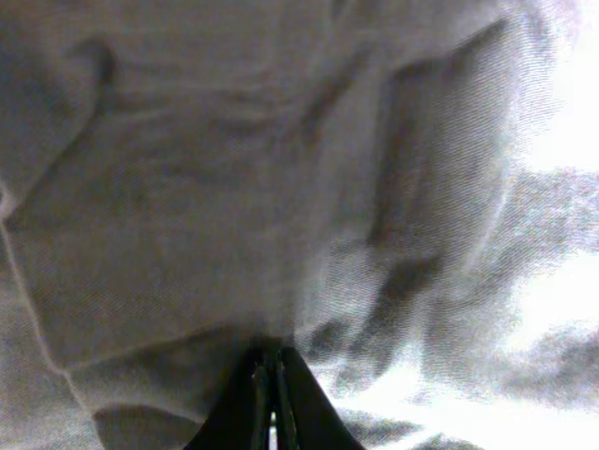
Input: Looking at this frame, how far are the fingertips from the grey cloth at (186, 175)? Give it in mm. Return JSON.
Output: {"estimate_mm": 48}
